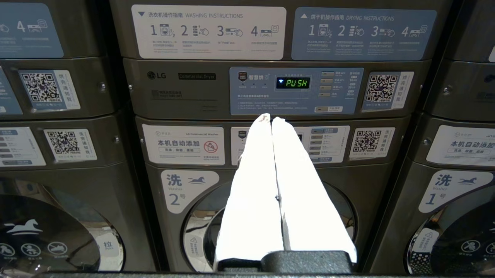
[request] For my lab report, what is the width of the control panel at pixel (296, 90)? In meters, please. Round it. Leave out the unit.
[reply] 0.10
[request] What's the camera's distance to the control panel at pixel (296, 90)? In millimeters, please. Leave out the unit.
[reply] 534
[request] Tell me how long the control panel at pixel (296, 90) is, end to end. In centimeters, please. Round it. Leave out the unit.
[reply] 28
